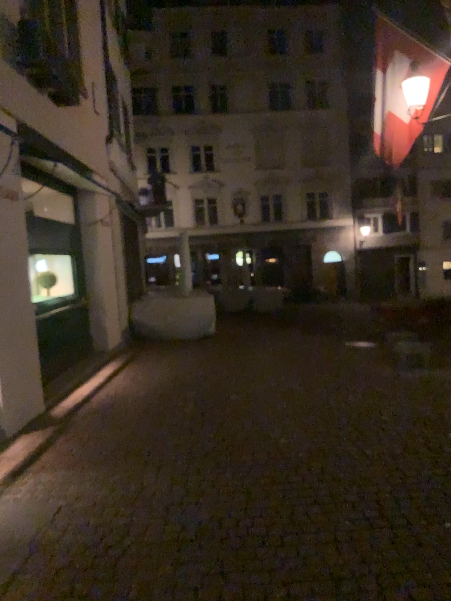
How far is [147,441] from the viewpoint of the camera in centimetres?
437

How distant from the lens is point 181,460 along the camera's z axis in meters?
3.94

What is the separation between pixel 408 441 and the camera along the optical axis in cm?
414

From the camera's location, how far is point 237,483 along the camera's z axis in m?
3.48

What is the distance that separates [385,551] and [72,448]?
2.63 meters

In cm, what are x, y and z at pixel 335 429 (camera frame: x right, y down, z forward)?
(98, 120, 448)

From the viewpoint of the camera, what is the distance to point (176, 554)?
267cm

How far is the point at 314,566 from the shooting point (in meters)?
2.50

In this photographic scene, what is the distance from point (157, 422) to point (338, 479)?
78.6 inches

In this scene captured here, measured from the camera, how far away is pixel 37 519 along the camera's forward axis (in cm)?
306

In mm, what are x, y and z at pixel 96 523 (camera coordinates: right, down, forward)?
(-755, 1353, 2992)

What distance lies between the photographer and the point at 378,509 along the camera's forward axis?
301 centimetres

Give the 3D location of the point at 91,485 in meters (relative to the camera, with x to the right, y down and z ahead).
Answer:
(-0.92, 1.32, 3.50)

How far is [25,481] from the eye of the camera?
141 inches
